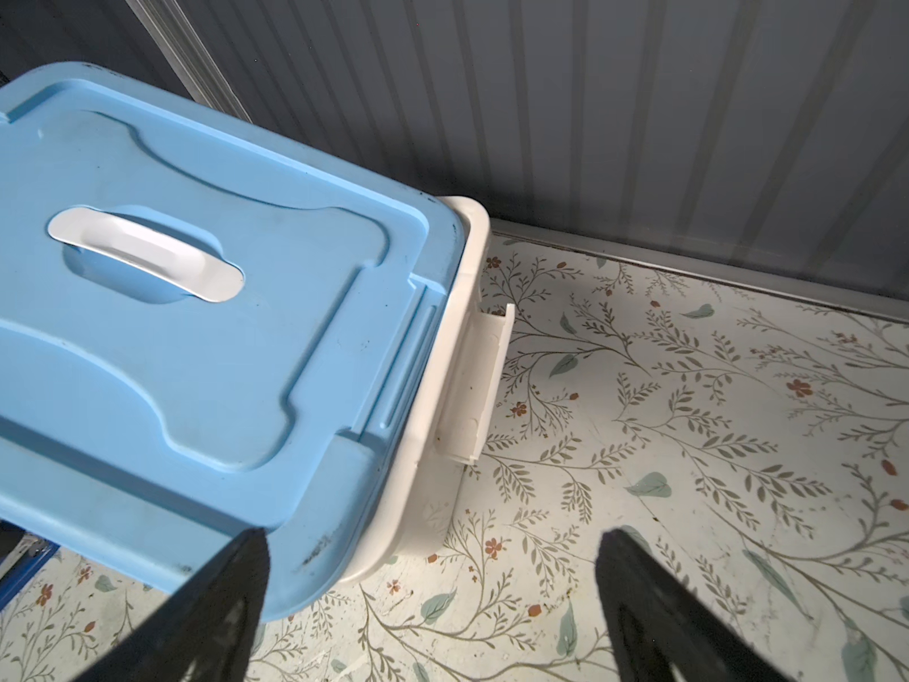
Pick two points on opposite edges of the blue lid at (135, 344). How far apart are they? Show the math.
Real size ≈ 23.3 cm
Endpoints: (62, 543), (222, 114)
Size in pixels = √((222 - 62)² + (543 - 114)²) = 458 px
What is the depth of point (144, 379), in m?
0.177
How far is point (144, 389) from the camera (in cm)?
17.5
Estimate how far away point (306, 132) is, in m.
0.628
